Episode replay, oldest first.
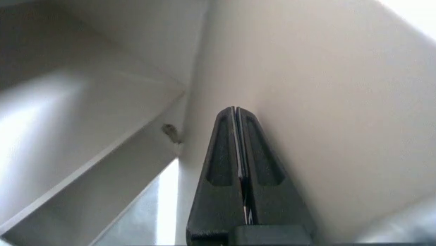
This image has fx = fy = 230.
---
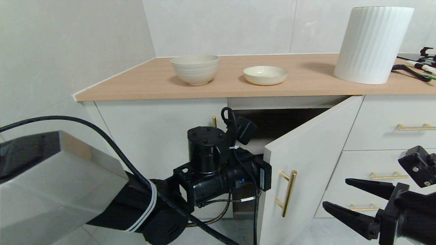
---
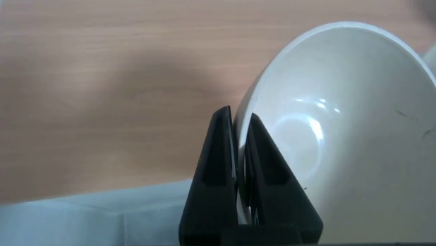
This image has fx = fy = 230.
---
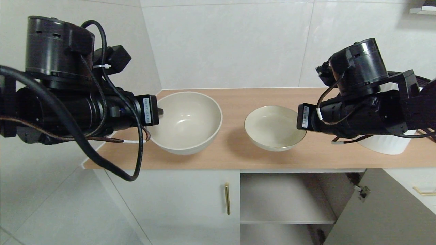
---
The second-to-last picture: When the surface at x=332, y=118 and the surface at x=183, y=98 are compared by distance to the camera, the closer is the surface at x=332, y=118.
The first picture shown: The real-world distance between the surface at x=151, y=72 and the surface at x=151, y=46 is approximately 5.0 cm.
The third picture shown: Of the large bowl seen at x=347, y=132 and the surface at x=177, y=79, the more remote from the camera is the surface at x=177, y=79.
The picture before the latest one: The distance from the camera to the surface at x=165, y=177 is 22.6 cm.
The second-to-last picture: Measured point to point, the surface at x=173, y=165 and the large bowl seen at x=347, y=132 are 15.9 cm apart.
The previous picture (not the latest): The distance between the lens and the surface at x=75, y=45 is 28.0 cm.
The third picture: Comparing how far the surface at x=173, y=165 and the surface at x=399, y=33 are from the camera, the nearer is the surface at x=173, y=165.
